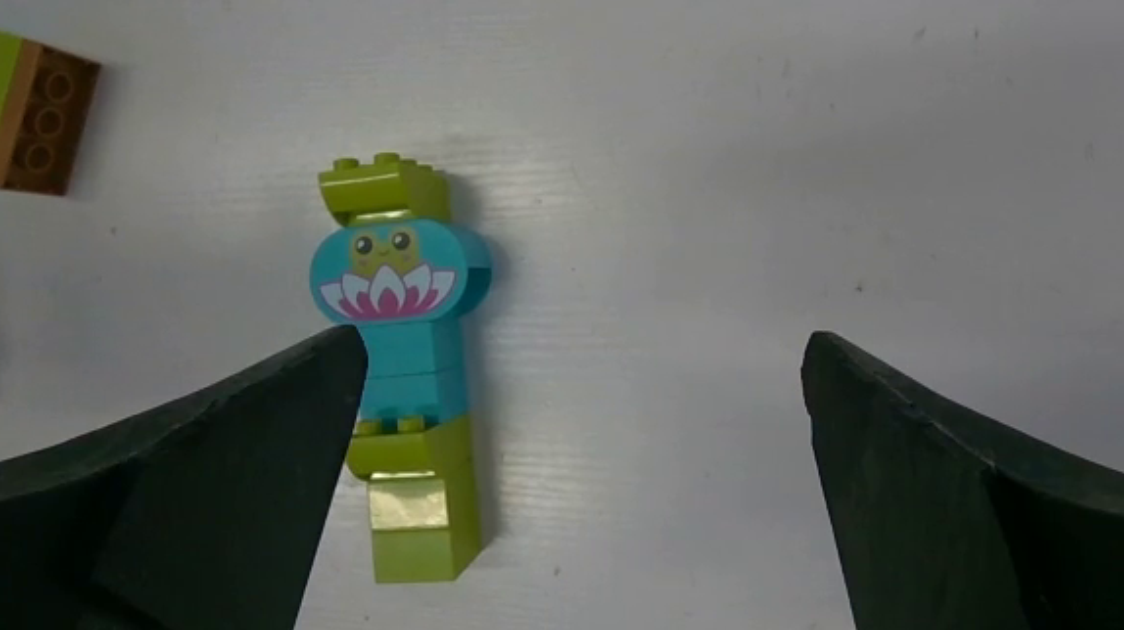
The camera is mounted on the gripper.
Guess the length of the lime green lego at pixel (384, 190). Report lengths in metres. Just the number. 0.049
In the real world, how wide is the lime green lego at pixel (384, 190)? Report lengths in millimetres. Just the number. 24
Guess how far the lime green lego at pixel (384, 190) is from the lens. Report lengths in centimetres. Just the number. 27.7
